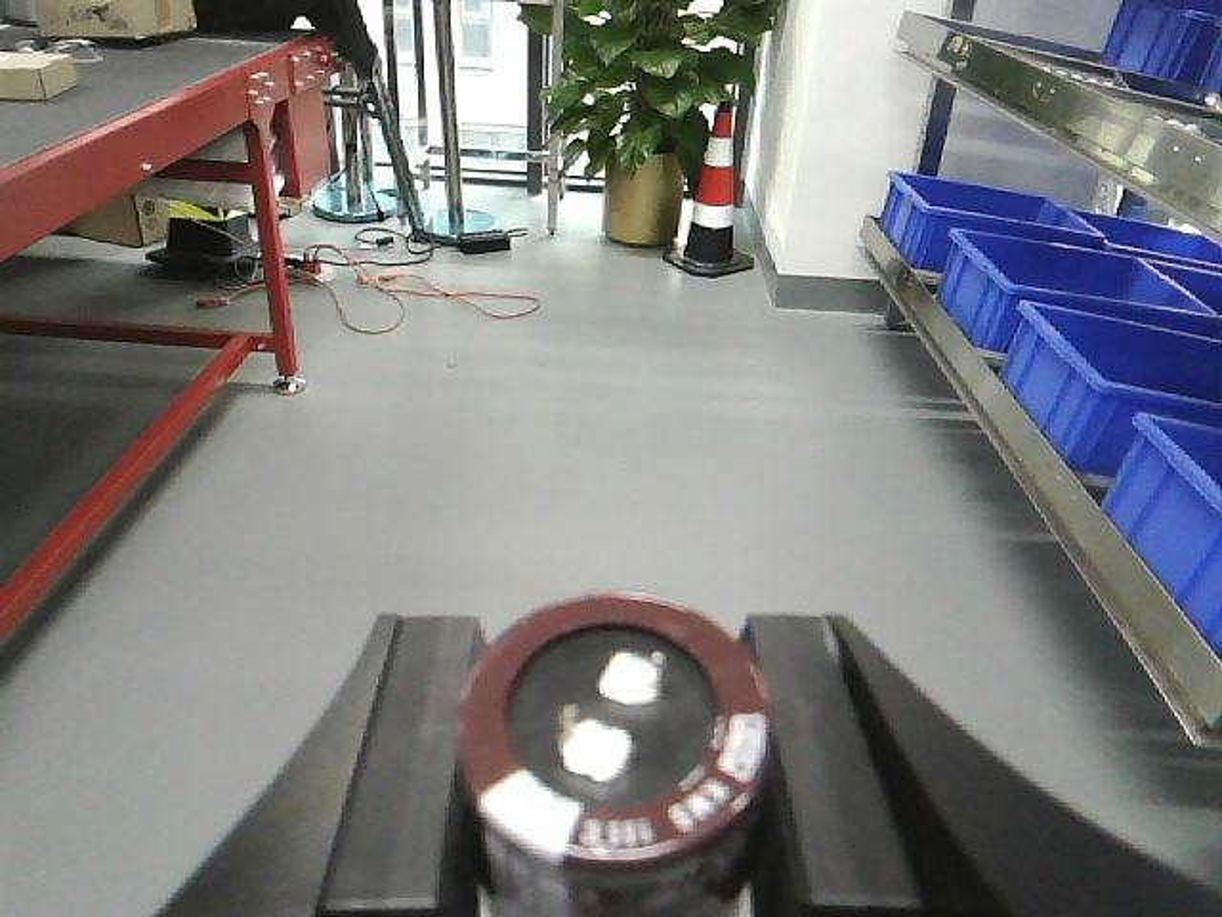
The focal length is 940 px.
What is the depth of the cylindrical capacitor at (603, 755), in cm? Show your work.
Physical size ≈ 2.9 cm
Edges: (461, 755), (764, 755)
Apparent size = 764 - 461 = 303 px
Depth = focal length × physical size / apparent size = 940 × 2.9 / 303 = 9.0 cm
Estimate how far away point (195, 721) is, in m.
1.470
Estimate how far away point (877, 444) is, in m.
2.253
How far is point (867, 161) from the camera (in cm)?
267.3
